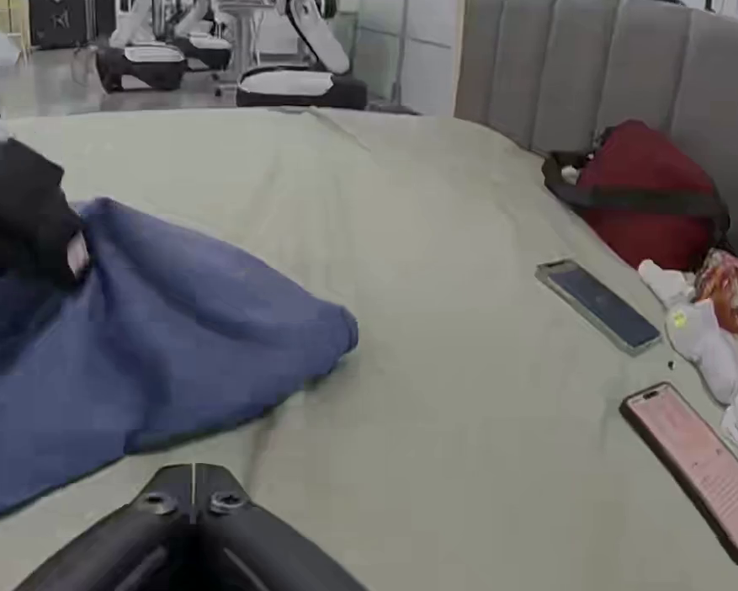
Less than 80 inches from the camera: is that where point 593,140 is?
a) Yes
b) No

a)

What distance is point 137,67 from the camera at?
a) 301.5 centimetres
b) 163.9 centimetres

a)

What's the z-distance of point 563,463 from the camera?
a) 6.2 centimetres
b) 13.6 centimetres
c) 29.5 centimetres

c)

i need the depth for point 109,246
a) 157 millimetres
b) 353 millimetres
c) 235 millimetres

c)

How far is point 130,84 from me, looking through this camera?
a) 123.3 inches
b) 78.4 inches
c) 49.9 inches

a)

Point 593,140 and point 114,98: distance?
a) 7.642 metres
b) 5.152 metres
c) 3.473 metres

c)

